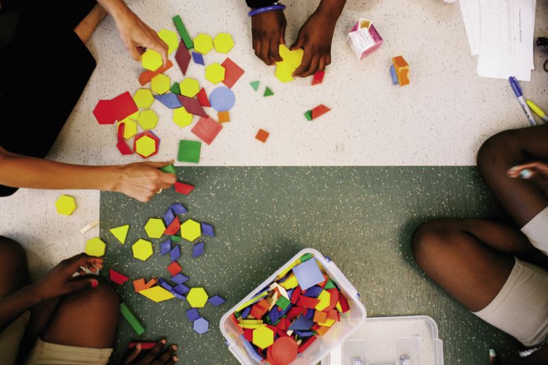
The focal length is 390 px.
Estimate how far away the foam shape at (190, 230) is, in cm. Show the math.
Edge pixels: (190, 219), (190, 241)
Physical span ≈ 5.9 cm
Span in pixels = 241 − 219 = 22 px
Distance = focal length × physical span / span in pixels = 390 × 5.9 / 22 = 104.6 cm
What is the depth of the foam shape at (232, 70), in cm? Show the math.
Edge pixels: (238, 65), (223, 83)
Physical span ≈ 6.5 cm
Span in pixels = √((238 − 223)² + (83 − 65)²) = 23 px
Distance = focal length × physical span / span in pixels = 390 × 6.5 / 23 = 110.2 cm
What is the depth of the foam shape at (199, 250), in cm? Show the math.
Edge pixels: (198, 242), (198, 256)
Physical span ≈ 3.8 cm
Span in pixels = 256 − 242 = 14 px
Distance = focal length × physical span / span in pixels = 390 × 3.8 / 14 = 105.9 cm
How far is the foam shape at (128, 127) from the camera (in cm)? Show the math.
Edge pixels: (127, 117), (127, 139)
Physical span ≈ 5.9 cm
Span in pixels = 139 − 117 = 22 px
Distance = focal length × physical span / span in pixels = 390 × 5.9 / 22 = 104.6 cm
